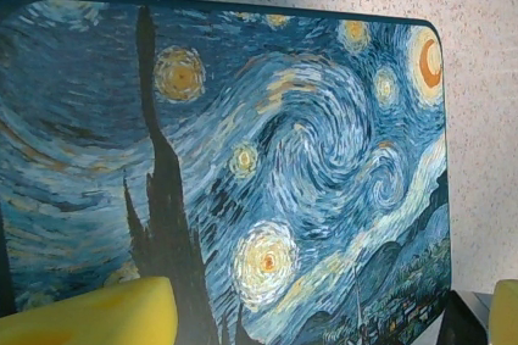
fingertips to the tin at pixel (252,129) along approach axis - 1.6 inches
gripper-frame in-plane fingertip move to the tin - left: 0.8 inches and up: 0.7 inches
